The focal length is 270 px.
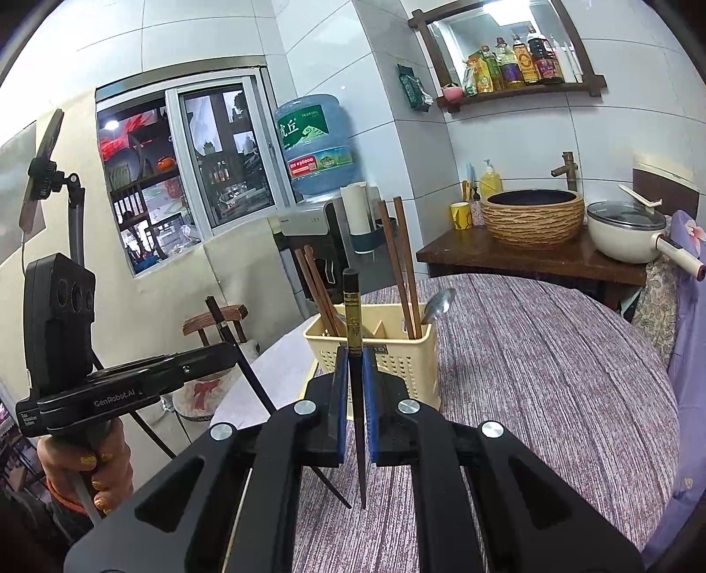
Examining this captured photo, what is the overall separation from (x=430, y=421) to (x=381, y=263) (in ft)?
3.312

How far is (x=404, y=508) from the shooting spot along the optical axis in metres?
0.209

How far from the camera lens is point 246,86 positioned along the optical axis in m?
0.897

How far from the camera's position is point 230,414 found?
40.2 centimetres

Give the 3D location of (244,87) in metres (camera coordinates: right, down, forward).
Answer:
(-0.482, -0.872, 0.894)

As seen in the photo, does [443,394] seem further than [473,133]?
No

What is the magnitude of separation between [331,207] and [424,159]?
423 millimetres

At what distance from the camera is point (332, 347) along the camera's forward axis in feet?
0.942

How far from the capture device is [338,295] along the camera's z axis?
1125 mm

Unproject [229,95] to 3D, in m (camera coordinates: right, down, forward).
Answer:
(-0.554, -0.845, 0.896)

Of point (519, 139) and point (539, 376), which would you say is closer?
point (539, 376)

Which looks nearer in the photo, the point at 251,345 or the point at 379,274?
the point at 251,345

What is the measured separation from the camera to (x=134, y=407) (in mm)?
89

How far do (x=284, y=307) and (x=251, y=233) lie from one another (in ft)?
1.154

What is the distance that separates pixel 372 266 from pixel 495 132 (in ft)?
2.588

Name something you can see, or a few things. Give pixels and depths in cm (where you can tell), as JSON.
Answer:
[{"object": "gold band", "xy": [352, 308]}, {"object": "holder", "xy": [396, 356], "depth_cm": 25.7}]

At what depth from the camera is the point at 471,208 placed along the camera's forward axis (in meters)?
1.021

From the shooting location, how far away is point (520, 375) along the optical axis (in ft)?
1.070
